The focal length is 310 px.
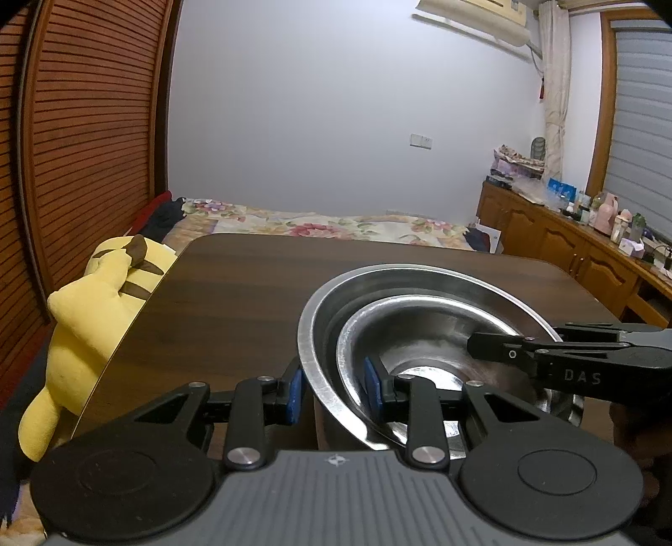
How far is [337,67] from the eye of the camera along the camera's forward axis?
172.7cm

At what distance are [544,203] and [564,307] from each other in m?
1.62

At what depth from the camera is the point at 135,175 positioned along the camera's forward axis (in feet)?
3.02

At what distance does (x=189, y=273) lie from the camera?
13.73 inches

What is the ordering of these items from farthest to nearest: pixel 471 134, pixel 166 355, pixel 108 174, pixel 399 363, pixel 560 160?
pixel 471 134 → pixel 560 160 → pixel 108 174 → pixel 166 355 → pixel 399 363

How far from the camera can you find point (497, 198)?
204.8cm

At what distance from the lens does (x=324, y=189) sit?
216.5cm

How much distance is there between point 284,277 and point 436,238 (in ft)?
3.90

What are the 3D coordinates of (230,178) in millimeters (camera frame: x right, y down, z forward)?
(-784, -812, 2043)

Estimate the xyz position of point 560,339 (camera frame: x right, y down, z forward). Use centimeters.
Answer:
(15.1, 3.3, 17.4)

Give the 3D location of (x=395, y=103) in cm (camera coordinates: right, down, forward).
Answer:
(39.5, -132.2, 188.7)

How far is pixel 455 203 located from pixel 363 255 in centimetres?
214.7

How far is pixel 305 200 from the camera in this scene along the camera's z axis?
2192 mm

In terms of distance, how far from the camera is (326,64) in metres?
1.70

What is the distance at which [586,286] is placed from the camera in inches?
47.62

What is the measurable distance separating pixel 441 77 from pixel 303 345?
240.0 cm

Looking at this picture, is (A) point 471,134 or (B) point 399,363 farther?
(A) point 471,134

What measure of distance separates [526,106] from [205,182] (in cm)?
261.5

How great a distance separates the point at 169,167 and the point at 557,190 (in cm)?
277.0

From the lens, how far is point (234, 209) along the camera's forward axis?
138.0cm

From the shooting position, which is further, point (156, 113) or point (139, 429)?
point (156, 113)

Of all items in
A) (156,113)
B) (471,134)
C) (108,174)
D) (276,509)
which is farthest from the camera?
(471,134)

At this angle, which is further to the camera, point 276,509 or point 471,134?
point 471,134
